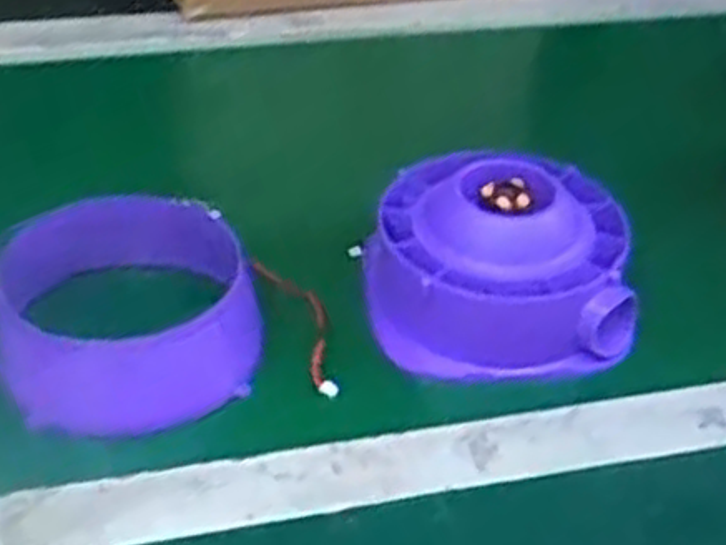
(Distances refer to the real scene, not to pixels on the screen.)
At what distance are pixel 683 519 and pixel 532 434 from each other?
0.081m

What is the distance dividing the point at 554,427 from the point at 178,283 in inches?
7.62

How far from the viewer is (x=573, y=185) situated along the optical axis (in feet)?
1.983

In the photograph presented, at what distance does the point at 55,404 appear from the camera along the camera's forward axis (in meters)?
0.538

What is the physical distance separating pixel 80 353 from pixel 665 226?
43.1 centimetres

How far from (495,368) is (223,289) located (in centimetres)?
13.8

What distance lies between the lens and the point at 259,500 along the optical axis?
492 millimetres

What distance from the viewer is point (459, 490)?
0.489m

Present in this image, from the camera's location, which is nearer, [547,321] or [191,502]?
[191,502]

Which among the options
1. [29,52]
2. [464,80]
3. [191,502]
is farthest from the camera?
[464,80]

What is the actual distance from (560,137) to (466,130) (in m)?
0.092

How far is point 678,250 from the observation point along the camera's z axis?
0.791 m

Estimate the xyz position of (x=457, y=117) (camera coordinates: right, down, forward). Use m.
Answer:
(0.075, -0.123, 0.908)

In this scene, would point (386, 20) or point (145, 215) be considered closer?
point (145, 215)

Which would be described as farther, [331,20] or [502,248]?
[331,20]

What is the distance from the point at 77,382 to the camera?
53.9 centimetres

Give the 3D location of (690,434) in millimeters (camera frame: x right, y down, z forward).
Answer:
(152, 75, 521)

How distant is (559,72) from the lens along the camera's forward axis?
0.824 meters

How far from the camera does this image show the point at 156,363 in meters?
0.543

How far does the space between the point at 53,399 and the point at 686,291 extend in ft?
1.492

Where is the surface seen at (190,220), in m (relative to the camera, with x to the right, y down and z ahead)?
(-0.085, -0.026, 0.570)

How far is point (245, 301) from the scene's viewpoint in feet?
1.826

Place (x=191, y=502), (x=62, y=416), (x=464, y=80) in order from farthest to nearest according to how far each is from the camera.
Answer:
(x=464, y=80) → (x=62, y=416) → (x=191, y=502)
